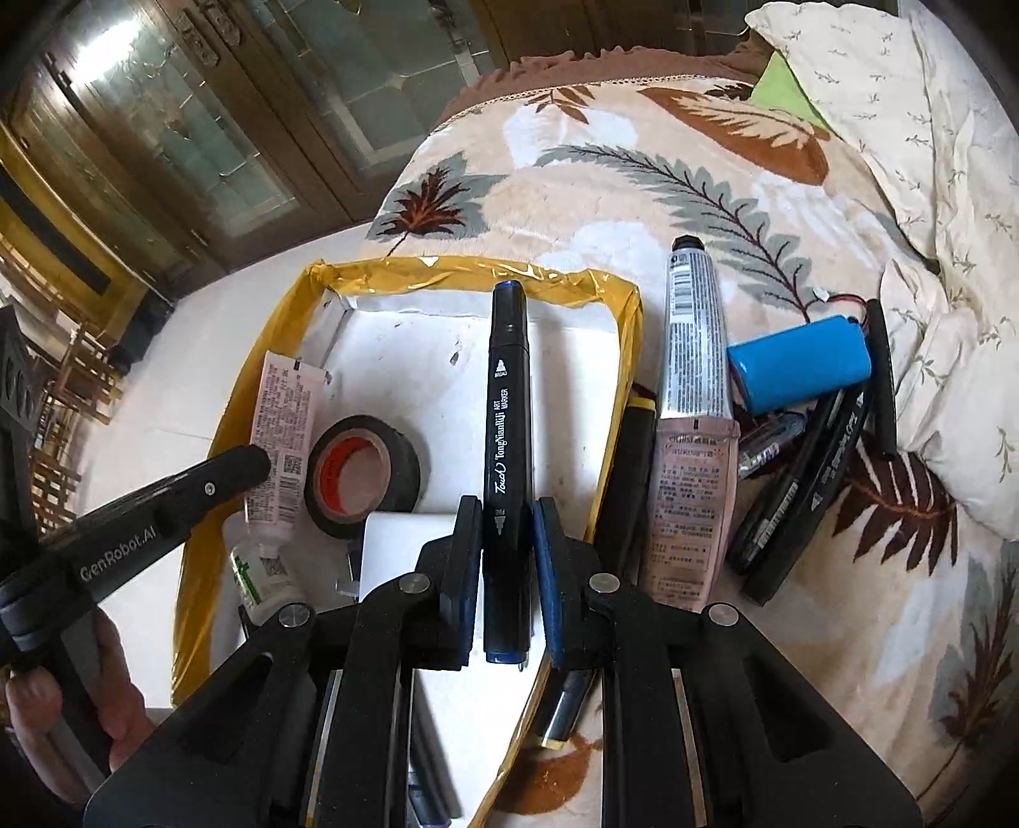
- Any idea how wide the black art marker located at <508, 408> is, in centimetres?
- approx. 1.6 cm
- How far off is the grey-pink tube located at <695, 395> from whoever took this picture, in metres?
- approx. 0.154 m
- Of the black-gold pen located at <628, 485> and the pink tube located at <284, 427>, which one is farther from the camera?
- the pink tube
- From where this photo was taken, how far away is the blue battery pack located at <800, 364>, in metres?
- approx. 0.131 m
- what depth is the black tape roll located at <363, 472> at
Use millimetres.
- approx. 186 mm
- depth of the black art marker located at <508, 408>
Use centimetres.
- approx. 13.4 cm
